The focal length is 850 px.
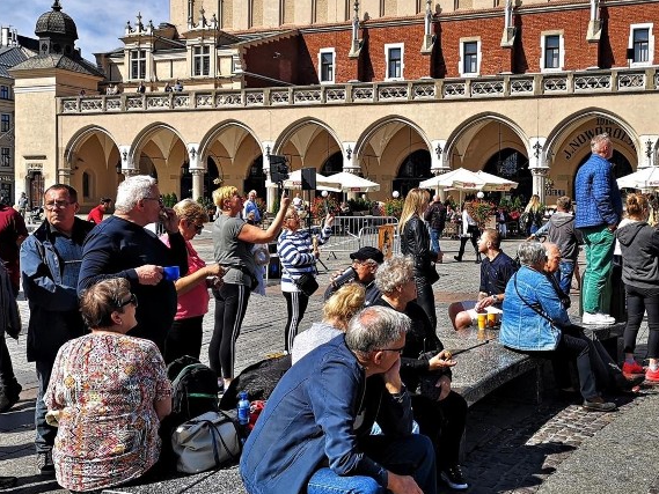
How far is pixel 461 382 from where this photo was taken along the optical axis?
5.90 meters

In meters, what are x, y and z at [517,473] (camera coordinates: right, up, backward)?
(1.21, -1.46, -5.40)

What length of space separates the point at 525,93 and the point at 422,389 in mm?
27361

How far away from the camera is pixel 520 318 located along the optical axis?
22.7 feet

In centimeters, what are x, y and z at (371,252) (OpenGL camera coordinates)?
(34, -5, -701)

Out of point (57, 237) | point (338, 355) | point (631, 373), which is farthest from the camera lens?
point (631, 373)

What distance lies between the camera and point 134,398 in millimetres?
3864

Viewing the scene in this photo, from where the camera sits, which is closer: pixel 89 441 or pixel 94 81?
pixel 89 441

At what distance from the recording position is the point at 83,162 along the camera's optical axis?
138 feet

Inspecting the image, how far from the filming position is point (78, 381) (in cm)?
384

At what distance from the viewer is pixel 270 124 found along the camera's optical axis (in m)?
35.6

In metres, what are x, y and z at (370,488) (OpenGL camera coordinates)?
(0.17, -0.99, -3.46)

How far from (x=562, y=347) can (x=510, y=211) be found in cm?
2346

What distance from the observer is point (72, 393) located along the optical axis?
3.85 meters

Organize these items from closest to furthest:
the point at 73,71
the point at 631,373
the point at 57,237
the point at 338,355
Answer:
the point at 338,355 → the point at 57,237 → the point at 631,373 → the point at 73,71

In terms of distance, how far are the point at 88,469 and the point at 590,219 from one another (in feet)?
18.6

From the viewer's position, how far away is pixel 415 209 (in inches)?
354

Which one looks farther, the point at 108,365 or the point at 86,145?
the point at 86,145

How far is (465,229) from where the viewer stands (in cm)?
2144

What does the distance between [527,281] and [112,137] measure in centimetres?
3476

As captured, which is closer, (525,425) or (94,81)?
(525,425)

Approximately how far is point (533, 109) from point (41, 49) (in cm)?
3405

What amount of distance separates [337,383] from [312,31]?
41977 millimetres
